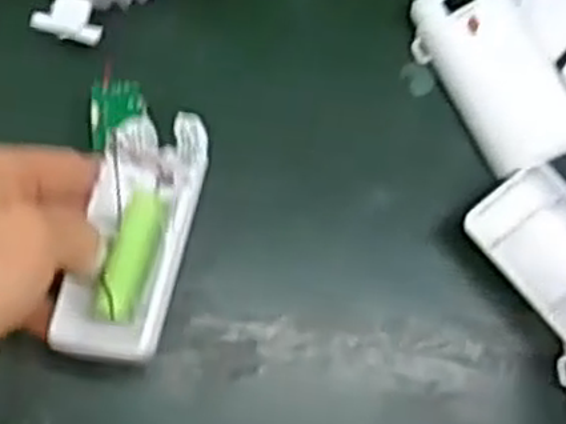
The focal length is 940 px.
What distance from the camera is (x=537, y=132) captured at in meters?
0.429

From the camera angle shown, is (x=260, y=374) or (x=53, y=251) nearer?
(x=53, y=251)

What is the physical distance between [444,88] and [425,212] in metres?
0.059

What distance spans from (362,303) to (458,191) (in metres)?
0.069

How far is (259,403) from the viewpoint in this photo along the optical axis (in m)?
0.404

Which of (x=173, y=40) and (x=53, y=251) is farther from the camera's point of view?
(x=173, y=40)

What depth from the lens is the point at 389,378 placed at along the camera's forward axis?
0.411 meters

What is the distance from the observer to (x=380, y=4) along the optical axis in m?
0.440

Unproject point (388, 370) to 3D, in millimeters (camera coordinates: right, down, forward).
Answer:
(44, 67, 412)

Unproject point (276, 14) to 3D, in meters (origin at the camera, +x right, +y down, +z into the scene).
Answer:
(-0.003, -0.092, 0.432)

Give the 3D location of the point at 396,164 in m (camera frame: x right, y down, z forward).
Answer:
(0.050, -0.022, 0.430)

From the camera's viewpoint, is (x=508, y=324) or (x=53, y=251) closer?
(x=53, y=251)

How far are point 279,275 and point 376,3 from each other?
5.32 inches

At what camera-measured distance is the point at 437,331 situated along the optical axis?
420mm

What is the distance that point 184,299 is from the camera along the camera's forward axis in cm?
40.4

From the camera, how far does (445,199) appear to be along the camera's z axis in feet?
1.421

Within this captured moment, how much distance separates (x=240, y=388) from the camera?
40.3 cm

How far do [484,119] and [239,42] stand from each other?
116mm

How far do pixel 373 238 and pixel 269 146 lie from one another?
0.061 meters

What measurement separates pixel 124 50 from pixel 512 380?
0.222 meters

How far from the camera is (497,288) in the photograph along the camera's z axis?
1.405 feet
